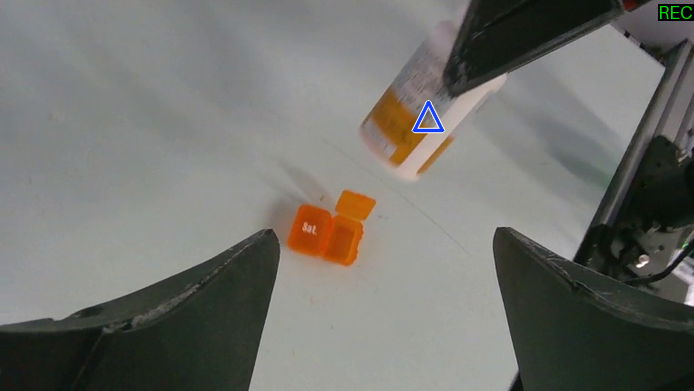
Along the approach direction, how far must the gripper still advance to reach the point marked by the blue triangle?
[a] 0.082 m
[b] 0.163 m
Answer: [a] 0.082 m
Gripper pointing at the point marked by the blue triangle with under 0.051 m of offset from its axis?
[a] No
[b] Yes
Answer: [b] Yes
